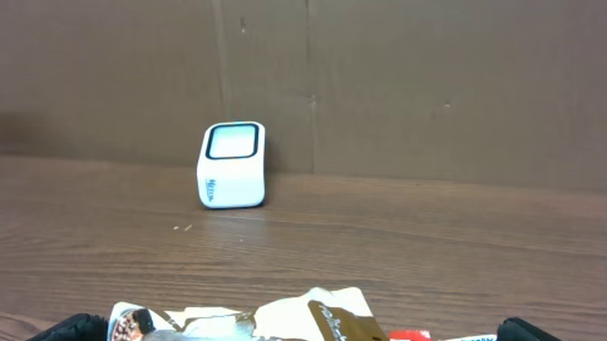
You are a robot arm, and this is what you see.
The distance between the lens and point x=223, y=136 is 59.2 cm.
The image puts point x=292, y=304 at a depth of 33.6 cm.
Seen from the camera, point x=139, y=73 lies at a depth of 68.4 cm.
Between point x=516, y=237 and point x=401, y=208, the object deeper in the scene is point x=401, y=208.
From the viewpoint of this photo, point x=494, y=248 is 44.3 cm away.
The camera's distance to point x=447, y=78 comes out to 55.3 cm.
